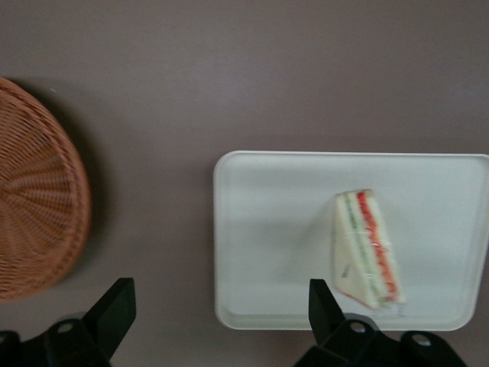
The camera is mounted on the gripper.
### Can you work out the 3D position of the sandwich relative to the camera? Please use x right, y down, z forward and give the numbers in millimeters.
[141, 74, 350]

